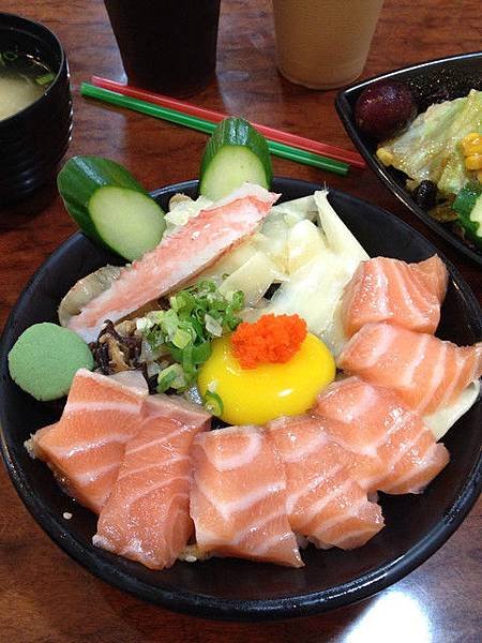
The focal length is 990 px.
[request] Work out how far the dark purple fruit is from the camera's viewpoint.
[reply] 0.479 metres.
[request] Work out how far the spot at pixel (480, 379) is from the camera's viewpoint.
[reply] 0.389 metres.
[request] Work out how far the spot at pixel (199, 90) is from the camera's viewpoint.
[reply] 0.561 metres.
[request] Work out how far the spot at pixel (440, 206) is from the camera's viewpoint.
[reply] 0.467 metres.
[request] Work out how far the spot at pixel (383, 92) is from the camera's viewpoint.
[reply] 0.481 metres.
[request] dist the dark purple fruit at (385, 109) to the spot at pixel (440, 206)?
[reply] 0.055 metres.
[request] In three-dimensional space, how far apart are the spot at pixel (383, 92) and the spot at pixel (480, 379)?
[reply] 0.164 metres.
